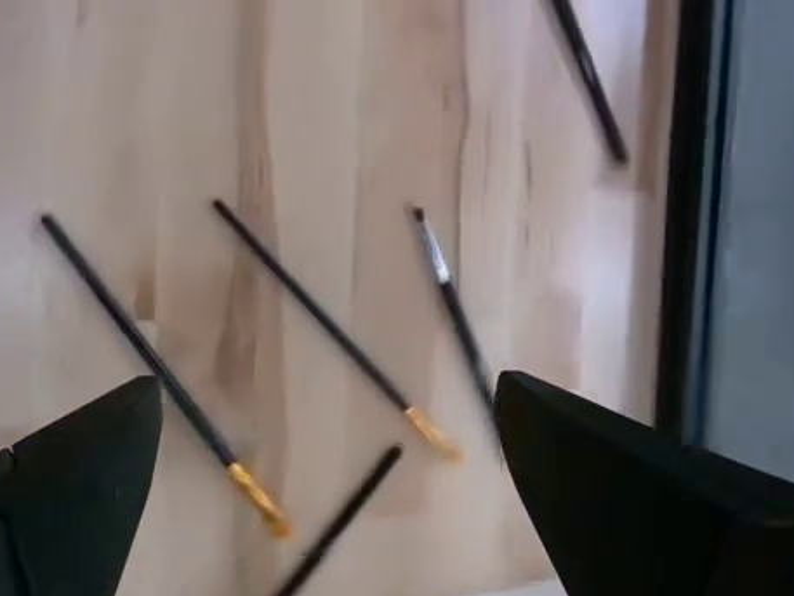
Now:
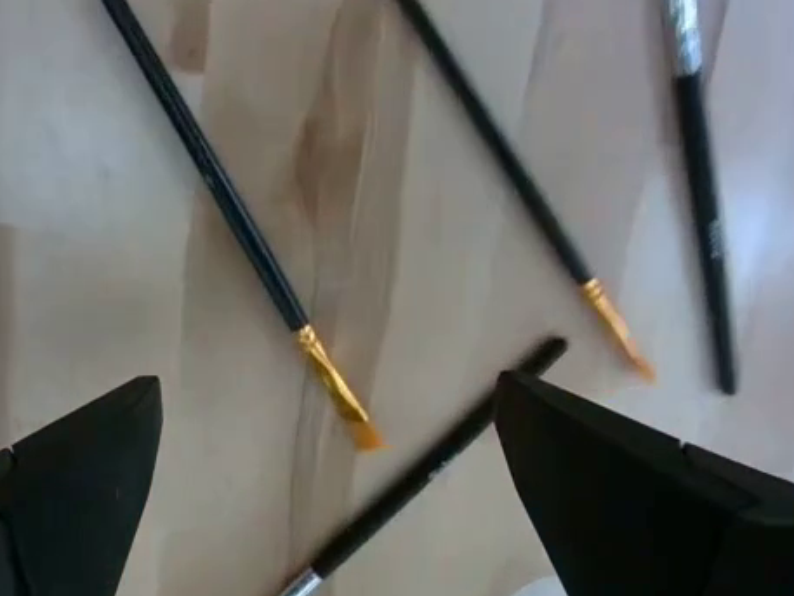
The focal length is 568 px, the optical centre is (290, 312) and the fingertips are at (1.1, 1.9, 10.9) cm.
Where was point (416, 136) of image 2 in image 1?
[287, 339]
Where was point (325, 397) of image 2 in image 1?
[252, 508]
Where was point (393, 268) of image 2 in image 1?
[285, 419]
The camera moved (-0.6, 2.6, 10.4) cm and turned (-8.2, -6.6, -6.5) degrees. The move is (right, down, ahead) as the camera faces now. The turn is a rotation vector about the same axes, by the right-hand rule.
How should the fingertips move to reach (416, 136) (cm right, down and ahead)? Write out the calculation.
In image 1: (287, 339)
Lens distortion: small
Without the rotation = (287, 339) rotated by (8.2, 6.6, 6.5) degrees = (354, 261)
Disparity in y = 261 − 136 = 125 px
Pixels from centre = 261 − 312 = -51 px
Depth = (focal length × move down − pixels from centre × move ahead) / disparity = (568 × 2.6 − (-51) × 10.4) / 125 = (1476.8 − (-530.4)) / 125 = 2007.2 / 125 = 16.1 cm
Right of the camera = (x − centre x) × depth / focal length = (416 − 290) × 16.1 / 568 = 3.6 cm
Down from the camera = (y − centre y) × depth / focal length = (136 − 312) × 16.1 / 568 = -5.0 cm
Offset = (right, down, depth) − fingertips = (3.6, -5.0, 16.1) − (1.1, 1.9, 10.9) = (2.5, -6.9, 5.2) cm
Is that point where the fingertips would close? no
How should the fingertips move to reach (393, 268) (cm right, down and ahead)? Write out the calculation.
In image 1: (285, 419)
Lens distortion: small
Without the rotation = (285, 419) rotated by (8.2, 6.6, 6.5) degrees = (343, 339)
Disparity in y = 339 − 268 = 71 px
Pixels from centre = 339 − 312 = 27 px
Depth = (focal length × move down − pixels from centre × move ahead) / disparity = (568 × 2.6 − 27 × 10.4) / 71 = (1476.8 − 280.8) / 71 = 1196 / 71 = 16.8 cm
Right of the camera = (x − centre x) × depth / focal length = (393 − 290) × 16.8 / 568 = 3.0 cm
Down from the camera = (y − centre y) × depth / focal length = (268 − 312) × 16.8 / 568 = -1.3 cm
Offset = (right, down, depth) − fingertips = (3.0, -1.3, 16.8) − (1.1, 1.9, 10.9) = (1.9, -3.2, 5.9) cm
Is that point where the fingertips would close? no
